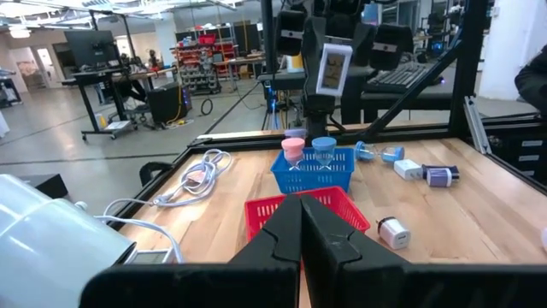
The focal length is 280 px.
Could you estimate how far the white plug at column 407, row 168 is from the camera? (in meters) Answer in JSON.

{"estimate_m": 0.540}

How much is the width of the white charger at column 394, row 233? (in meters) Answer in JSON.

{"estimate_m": 0.031}

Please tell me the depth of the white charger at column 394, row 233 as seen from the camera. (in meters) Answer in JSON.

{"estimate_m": 0.367}

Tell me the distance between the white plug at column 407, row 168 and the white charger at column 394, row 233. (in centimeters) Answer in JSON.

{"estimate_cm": 21.5}

